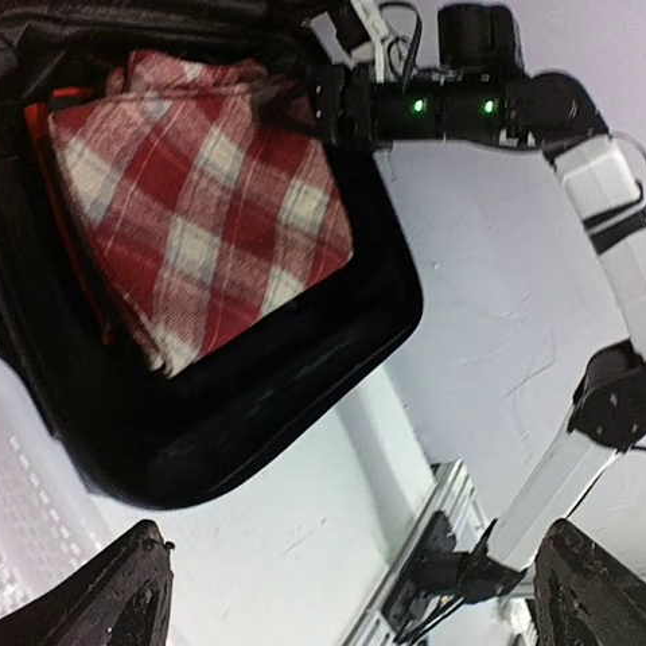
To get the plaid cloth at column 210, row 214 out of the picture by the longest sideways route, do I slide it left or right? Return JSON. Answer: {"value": "right"}
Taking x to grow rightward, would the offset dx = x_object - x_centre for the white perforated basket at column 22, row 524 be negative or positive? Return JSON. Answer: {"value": "negative"}
